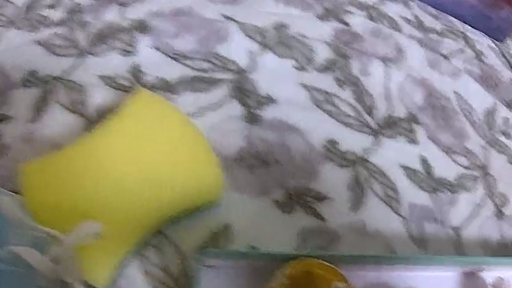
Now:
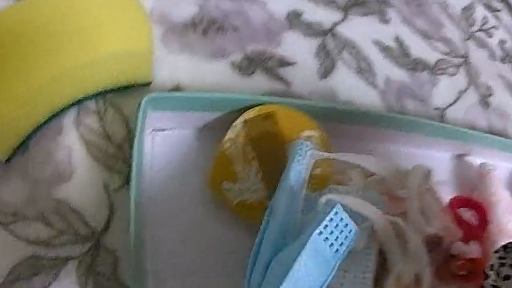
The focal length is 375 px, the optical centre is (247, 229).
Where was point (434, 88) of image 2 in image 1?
[453, 207]
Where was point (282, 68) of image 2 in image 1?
[318, 202]
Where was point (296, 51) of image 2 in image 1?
[331, 184]
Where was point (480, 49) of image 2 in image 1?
[499, 155]
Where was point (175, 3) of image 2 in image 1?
[223, 134]
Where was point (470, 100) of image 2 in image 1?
[486, 212]
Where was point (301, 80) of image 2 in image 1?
[334, 213]
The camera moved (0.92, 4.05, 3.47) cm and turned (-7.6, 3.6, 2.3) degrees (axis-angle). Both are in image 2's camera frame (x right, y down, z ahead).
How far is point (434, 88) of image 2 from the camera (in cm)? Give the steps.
Match in image 1: (453, 207)
Lens distortion: too large to triangulate
Depth by eye: about 22.0 cm
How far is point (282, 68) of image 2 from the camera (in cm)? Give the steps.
Match in image 1: (318, 202)
Lens distortion: too large to triangulate
Depth by eye: about 19.1 cm
